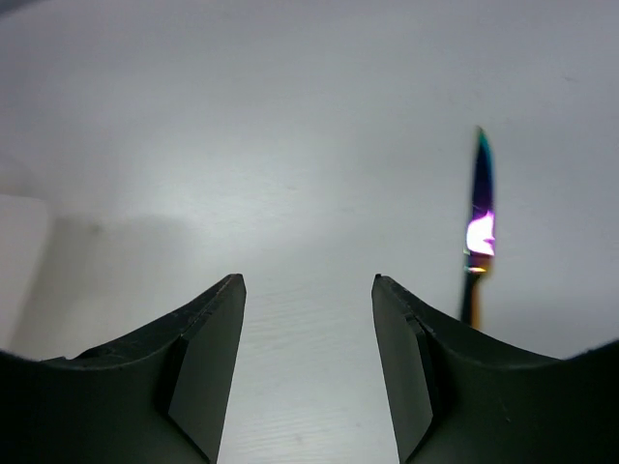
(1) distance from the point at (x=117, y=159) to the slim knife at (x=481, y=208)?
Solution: That's roughly 35.6cm.
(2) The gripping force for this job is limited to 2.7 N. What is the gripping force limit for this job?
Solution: 2.7 N
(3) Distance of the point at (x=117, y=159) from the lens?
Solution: Close to 39.7cm.
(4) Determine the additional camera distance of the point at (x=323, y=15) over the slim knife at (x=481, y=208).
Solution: Looks like 4.7cm.
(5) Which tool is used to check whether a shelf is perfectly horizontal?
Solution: A spirit level
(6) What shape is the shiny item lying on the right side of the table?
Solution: It is long and slender, narrowing to a tip at one end.
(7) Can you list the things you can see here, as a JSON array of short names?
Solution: ["knife", "pale tabletop", "white object at the left edge", "black gripper fingers"]
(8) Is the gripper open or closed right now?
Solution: The gripper is open, with a clear gap between its two fingers.
